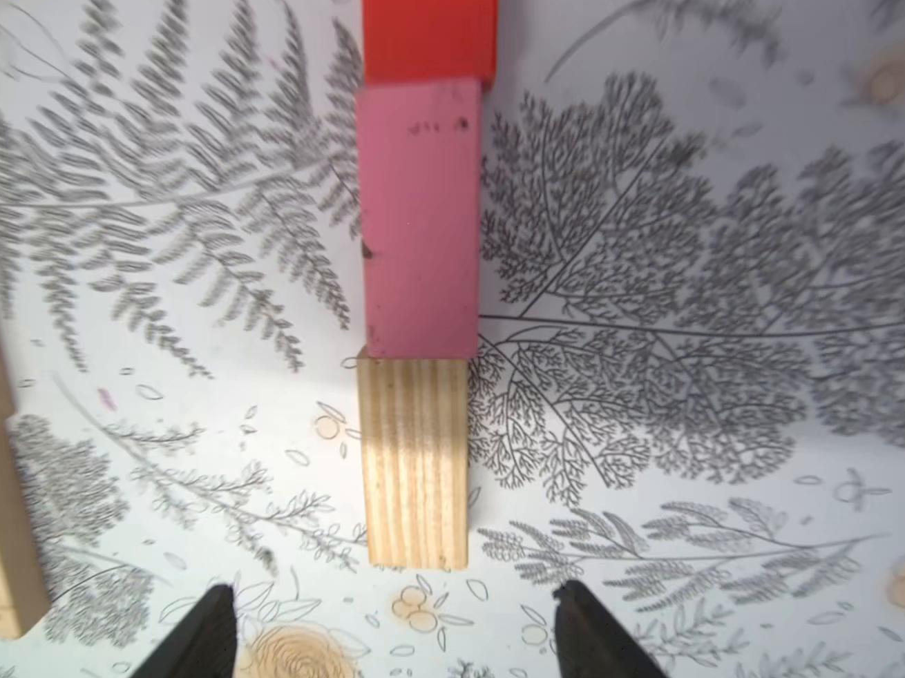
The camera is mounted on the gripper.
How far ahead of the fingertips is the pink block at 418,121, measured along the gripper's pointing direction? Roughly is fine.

About 5 cm along the axis.

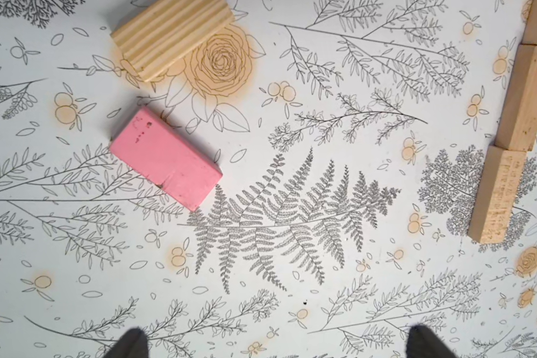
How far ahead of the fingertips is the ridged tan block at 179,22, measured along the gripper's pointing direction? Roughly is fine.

About 14 cm along the axis.

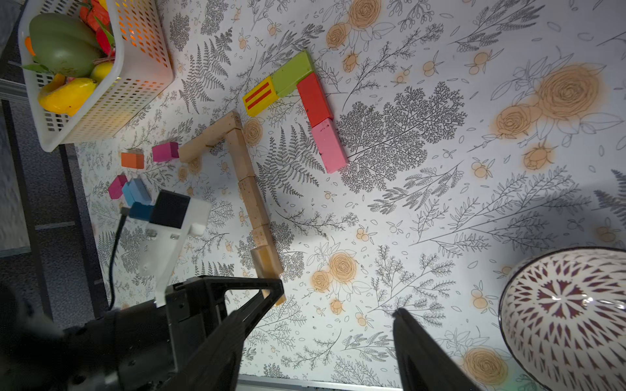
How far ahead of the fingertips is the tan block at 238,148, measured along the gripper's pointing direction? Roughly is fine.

About 28 cm along the axis.

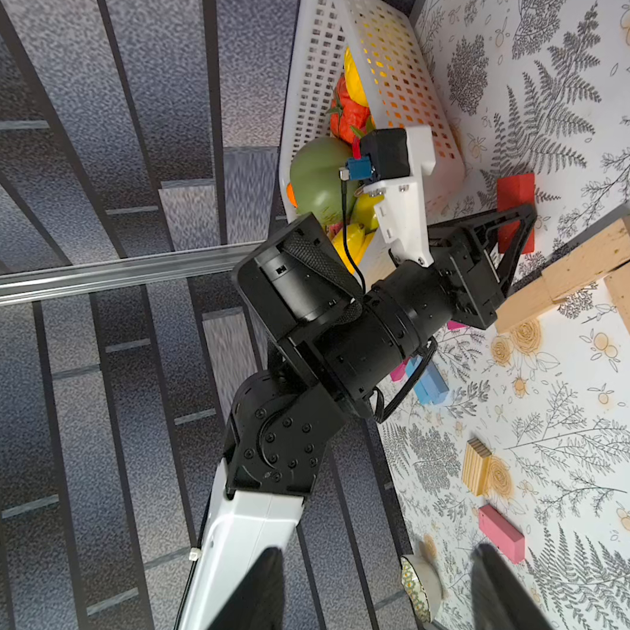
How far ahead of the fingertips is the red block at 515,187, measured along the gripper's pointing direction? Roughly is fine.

About 28 cm along the axis.

